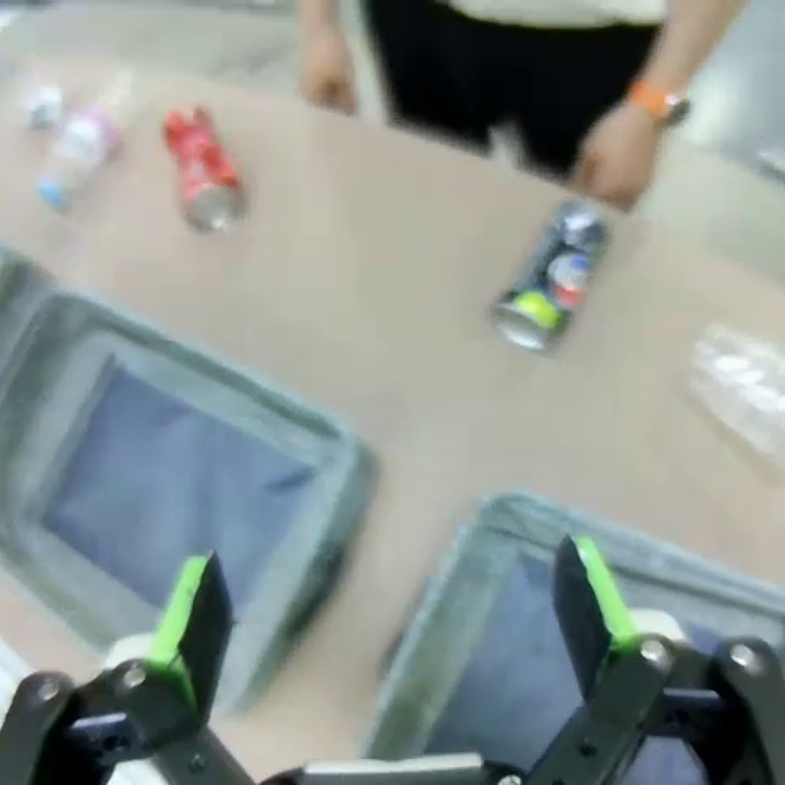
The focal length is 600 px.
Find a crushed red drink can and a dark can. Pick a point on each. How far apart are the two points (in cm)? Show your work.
Crushed red drink can: at (210, 187), depth ≈ 48.0 cm
Dark can: at (537, 306), depth ≈ 41.0 cm
Offset in the image plane ≈ 28.1 cm
Depth offset = 48.0 − 41.0 = 7.0 cm
Total distance = √(offset in the image plane² + depth offset²) = √(28.1² + 7.0²) = 29.0 cm
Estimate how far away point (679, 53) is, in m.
0.437
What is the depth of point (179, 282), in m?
0.509
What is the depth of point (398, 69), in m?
0.659
